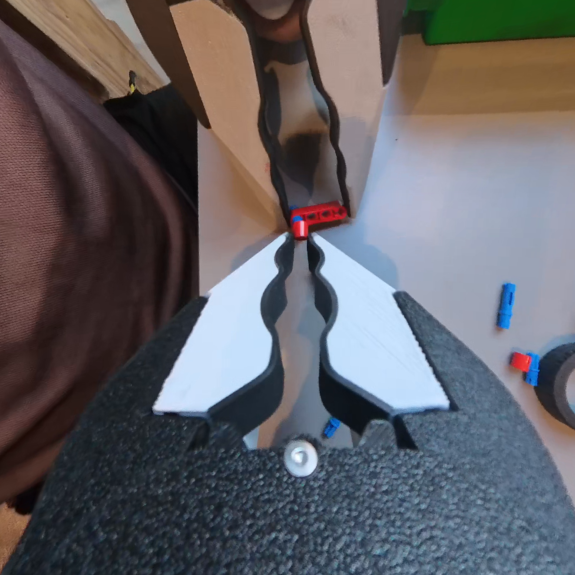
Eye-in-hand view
Query: What distance is point [553, 116] from the camera at in centimetres? Round it. Format: JSON
Result: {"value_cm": 15}
Query: distance camera point [26, 303]
(in centimetres) Round it. Format: JSON
Result: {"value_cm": 16}
Query: what depth is point [377, 80] at
(in centimetres) Round it. Format: JSON
Result: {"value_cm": 11}
Query: Which of the two, point [508, 343] or point [18, 26], is further from the camera? Format: JSON
Result: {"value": "point [18, 26]"}
Query: which one is more distant point [400, 246] or point [270, 350]
Format: JSON
Result: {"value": "point [400, 246]"}
